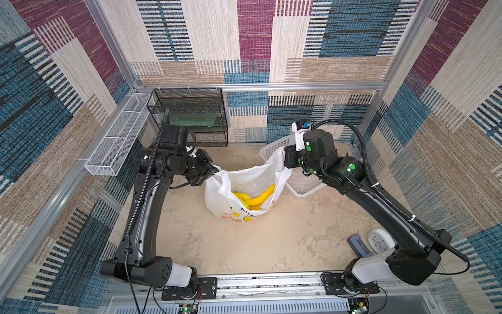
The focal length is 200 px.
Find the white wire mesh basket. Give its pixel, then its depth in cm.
(107, 159), 71.3 cm
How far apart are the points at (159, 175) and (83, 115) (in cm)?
48.8
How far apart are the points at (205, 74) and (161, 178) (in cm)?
66.8
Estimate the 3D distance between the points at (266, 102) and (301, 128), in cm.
53.1
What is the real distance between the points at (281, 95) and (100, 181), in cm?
88.0
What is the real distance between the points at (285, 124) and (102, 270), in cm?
102.6
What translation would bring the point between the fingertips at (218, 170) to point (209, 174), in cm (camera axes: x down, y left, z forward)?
1.1, 1.5, -6.2
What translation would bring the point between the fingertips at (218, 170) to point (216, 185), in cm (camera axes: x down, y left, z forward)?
5.6, 1.6, 4.5
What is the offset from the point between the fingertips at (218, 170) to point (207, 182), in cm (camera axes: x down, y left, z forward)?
4.6, 4.7, 4.8
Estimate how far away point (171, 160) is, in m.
0.448
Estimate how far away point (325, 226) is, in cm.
90.2
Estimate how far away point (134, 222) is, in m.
0.398
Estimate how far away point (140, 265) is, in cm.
38.2
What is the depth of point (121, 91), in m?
0.875
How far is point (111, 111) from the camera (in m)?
0.804
